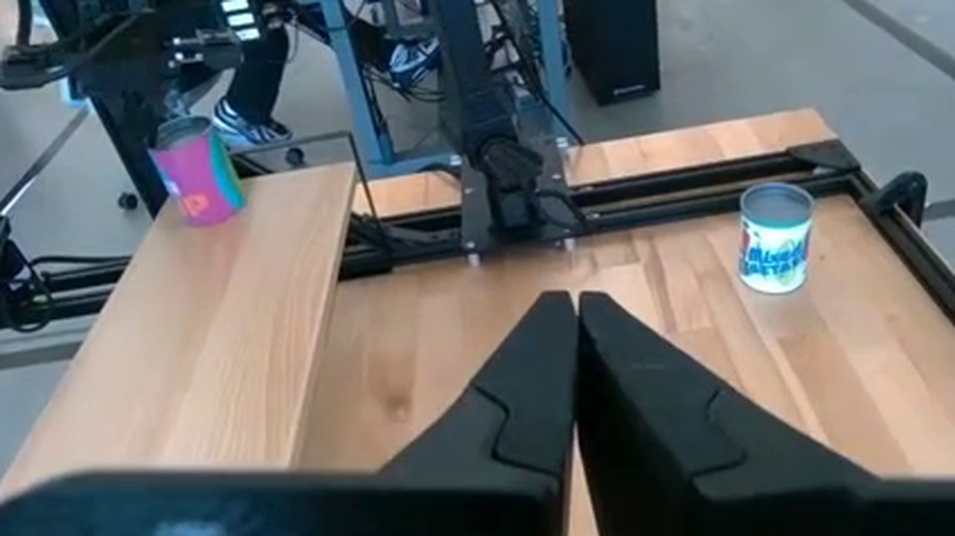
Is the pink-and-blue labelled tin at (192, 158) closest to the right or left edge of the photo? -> Left
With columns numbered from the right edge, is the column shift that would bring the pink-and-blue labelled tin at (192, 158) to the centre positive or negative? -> Negative
